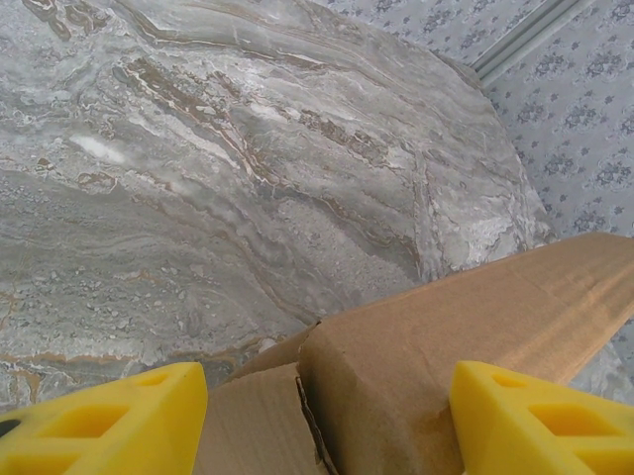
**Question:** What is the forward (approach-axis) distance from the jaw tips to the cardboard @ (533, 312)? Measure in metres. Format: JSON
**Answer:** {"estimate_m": 0.059}

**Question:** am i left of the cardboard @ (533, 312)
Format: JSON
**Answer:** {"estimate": true}

